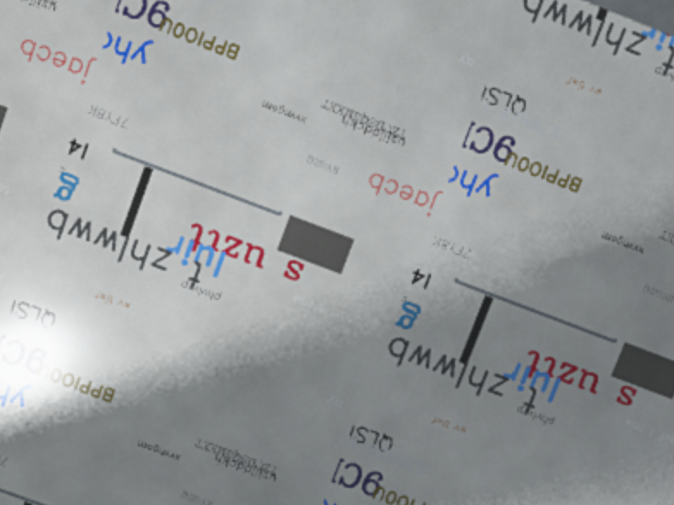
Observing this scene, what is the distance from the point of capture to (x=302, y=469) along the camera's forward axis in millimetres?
282

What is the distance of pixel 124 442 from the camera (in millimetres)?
275

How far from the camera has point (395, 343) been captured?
0.935ft

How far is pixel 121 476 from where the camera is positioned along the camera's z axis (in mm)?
275

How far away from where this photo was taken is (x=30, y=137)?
26.9 cm

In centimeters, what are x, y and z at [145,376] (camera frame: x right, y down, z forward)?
(-10.2, 6.6, 27.5)

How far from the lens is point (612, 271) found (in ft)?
0.962

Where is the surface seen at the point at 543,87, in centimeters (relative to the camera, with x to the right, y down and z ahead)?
(10.6, -8.5, 28.9)

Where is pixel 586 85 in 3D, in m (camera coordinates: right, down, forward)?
(0.129, -0.086, 0.290)

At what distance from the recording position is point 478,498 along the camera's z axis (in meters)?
0.290

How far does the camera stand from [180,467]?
0.910 ft

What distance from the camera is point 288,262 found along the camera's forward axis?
0.919 ft
